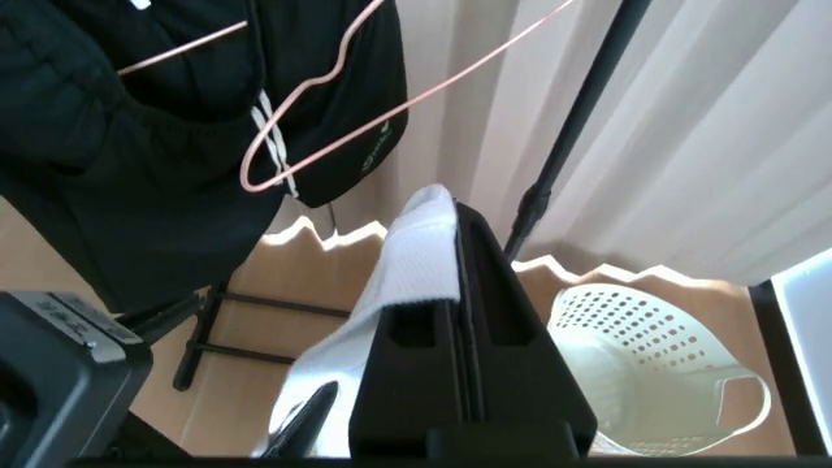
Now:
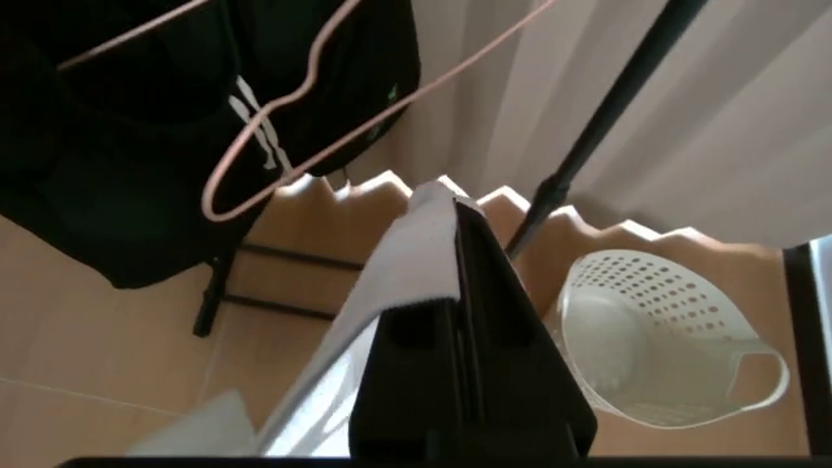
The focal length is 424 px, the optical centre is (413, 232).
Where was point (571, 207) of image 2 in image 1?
[550, 257]
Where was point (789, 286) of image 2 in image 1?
[760, 322]
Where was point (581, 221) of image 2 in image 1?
[561, 269]
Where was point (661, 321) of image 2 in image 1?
[645, 358]
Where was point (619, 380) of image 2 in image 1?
[611, 422]
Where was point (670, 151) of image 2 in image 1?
[636, 191]
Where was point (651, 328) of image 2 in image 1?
[637, 366]
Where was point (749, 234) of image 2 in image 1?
[716, 273]
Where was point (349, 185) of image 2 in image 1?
[336, 234]
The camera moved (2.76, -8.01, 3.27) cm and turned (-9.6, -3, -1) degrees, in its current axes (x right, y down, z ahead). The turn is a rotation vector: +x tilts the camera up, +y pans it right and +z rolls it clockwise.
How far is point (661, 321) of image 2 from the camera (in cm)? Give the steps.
Same point in image 1: (645, 358)
Lens distortion: small
Corrected for the turn = (645, 358) rotated by (9.6, 3, 1) degrees = (664, 290)
Parallax in y = 290 - 321 = -31 px
Pixels from centre = 290 - 232 = 58 px
Depth = (focal length · move down - pixels from centre · move ahead) / parallax = (424 · (-8.01) - 58 · 3.27) / (-31) = (-3396.24 - 189.66) / (-31) = -3585.9 / (-31) = 115.7 cm
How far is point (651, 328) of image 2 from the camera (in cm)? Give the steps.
Same point in image 1: (637, 366)
Lens distortion: small
Corrected for the turn = (637, 366) rotated by (9.6, 3, 1) degrees = (655, 298)
Parallax in y = 298 - 328 = -30 px
Pixels from centre = 298 - 232 = 66 px
Depth = (focal length · move down - pixels from centre · move ahead) / parallax = (424 · (-8.01) - 66 · 3.27) / (-30) = (-3396.24 - 215.82) / (-30) = -3612.06 / (-30) = 120.4 cm
